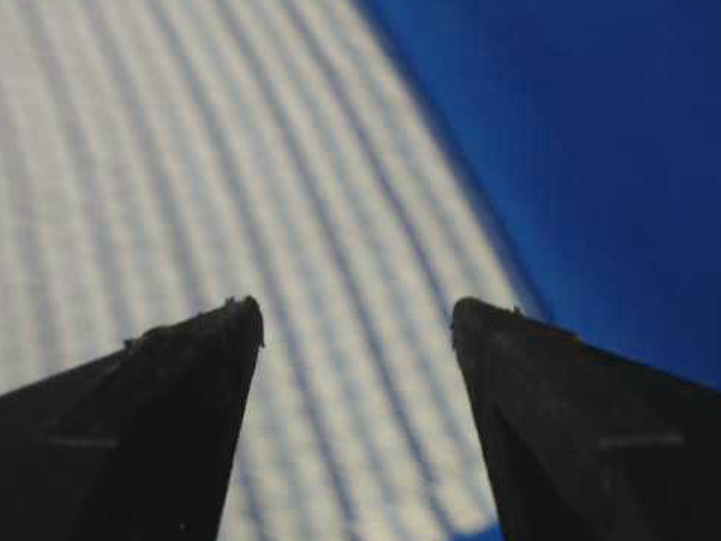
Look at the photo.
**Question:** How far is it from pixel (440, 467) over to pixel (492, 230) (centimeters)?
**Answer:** 9 cm

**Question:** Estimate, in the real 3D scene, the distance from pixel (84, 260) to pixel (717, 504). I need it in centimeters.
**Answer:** 32 cm

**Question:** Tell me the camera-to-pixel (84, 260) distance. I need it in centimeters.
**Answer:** 36 cm

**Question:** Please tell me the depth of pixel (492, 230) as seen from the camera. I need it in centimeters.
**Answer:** 35 cm

